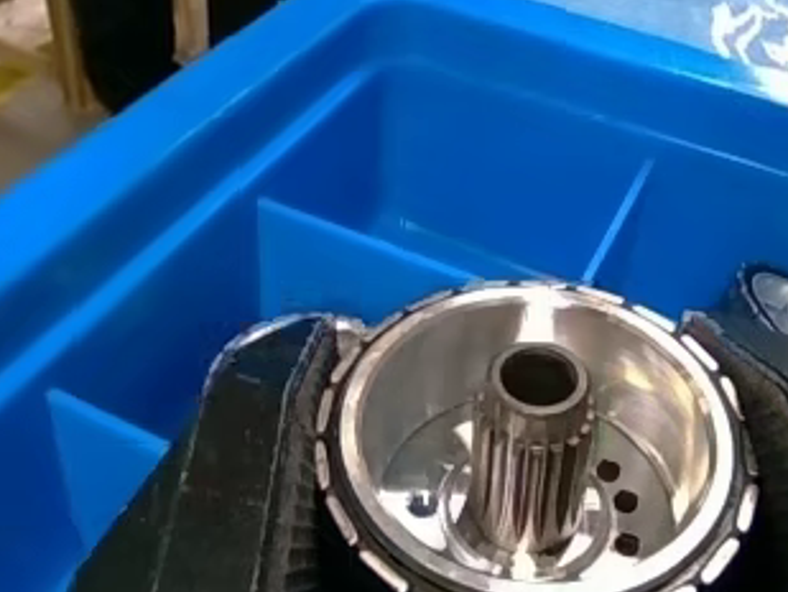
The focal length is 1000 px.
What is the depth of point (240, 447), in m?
0.073
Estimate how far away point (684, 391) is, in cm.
8.0
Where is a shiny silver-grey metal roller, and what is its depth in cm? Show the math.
Location: (536, 470)
Endpoints: (330, 518), (751, 518)
Size in the image = 751 - 330 = 421 px
True size: about 3.1 cm
Depth = focal length * true size / size in the image = 1000 * 3.1 / 421 = 7.4 cm
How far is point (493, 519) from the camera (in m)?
0.077
